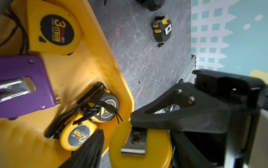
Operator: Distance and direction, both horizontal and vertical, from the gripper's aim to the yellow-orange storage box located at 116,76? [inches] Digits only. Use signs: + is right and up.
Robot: -1.4, 0.6
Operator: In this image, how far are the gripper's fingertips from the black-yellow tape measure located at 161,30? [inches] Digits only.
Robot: 10.7
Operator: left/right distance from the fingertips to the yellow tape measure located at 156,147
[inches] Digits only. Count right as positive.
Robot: 0.7
